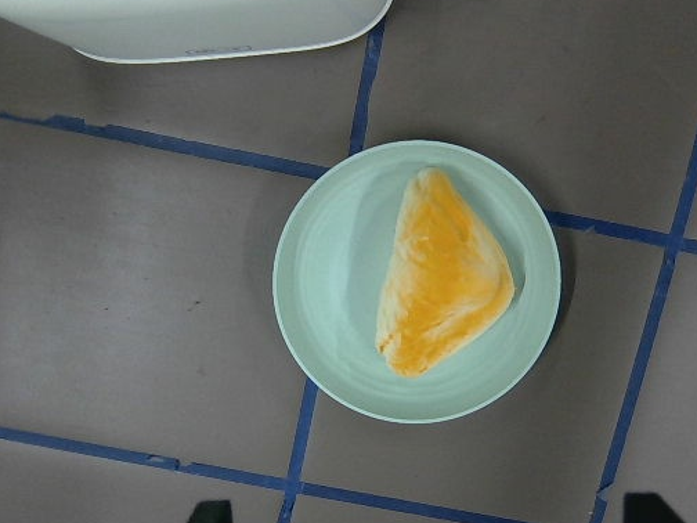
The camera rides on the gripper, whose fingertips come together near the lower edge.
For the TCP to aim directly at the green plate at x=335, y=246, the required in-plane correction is 4.2 cm to the left and 4.7 cm up.
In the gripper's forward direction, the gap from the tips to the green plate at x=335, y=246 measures 30.2 cm.
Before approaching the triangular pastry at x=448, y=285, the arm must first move 3.4 cm to the right and 2.4 cm up.
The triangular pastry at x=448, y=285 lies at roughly 41.8 cm from the camera.
